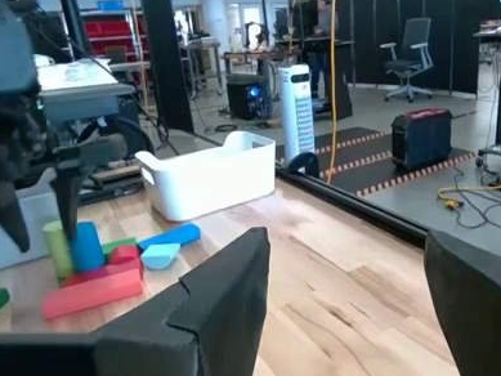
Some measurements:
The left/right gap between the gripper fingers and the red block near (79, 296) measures twenty-four centimetres left.
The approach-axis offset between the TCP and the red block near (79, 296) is twenty-five centimetres.
